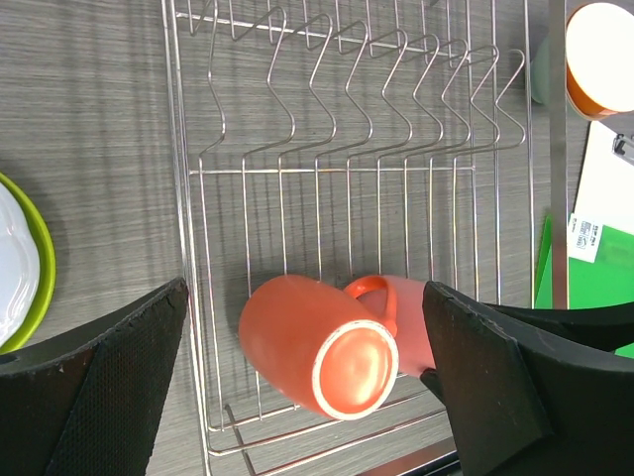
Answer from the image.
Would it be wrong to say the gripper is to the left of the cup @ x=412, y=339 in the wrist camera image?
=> No
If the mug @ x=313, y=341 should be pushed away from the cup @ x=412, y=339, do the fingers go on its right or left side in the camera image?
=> Right
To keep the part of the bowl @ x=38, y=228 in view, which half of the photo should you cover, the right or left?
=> Right
